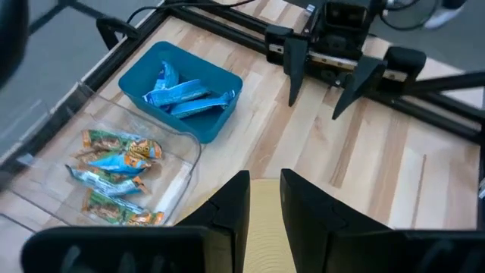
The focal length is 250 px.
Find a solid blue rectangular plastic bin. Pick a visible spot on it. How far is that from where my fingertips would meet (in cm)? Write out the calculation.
Where the fingertips would meet: at (267, 182), depth: about 11.0 cm
Solid blue rectangular plastic bin: at (202, 124), depth: about 45.6 cm
Ahead = object depth - fingertip depth = 45.6 - 11.0 = 34.6 cm
Right of the fingertips: about -8.7 cm
Down from the fingertips: about -4.6 cm
Distance = sqrt(ahead^2 + right^2 + down^2) = sqrt(34.6^2 + (-8.7)^2 + (-4.6)^2) = 36.0 cm
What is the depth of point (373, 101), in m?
0.509
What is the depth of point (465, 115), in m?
0.488
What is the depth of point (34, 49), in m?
1.555
